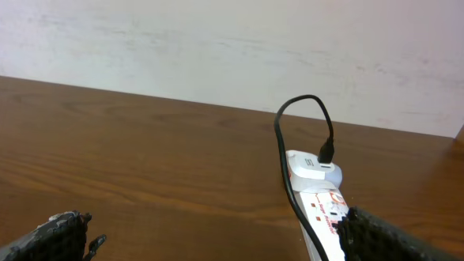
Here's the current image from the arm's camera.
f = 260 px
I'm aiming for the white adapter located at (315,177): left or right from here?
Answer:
right
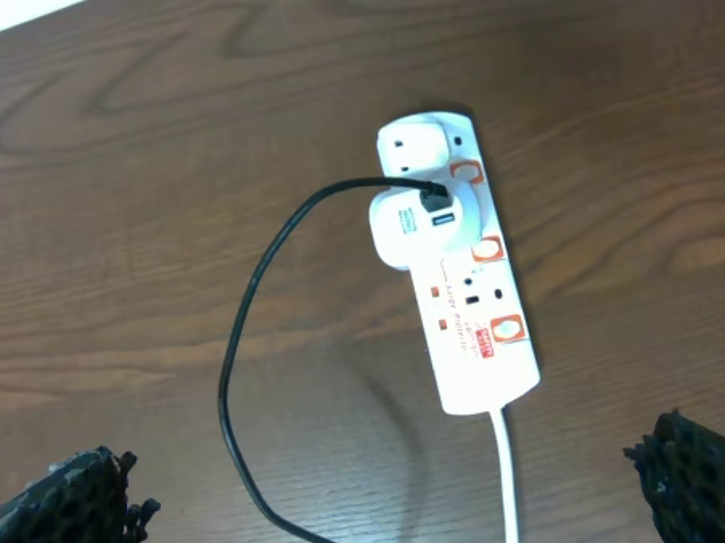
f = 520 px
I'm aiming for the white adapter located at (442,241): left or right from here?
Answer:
right
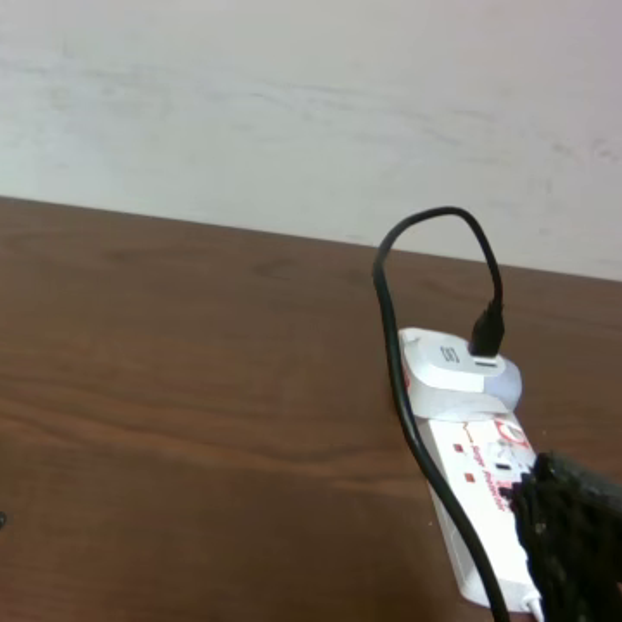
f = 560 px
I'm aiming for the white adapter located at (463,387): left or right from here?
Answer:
right
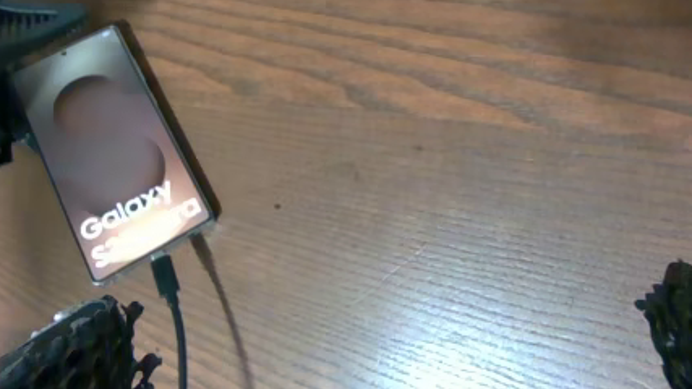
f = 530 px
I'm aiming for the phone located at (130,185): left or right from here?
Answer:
left
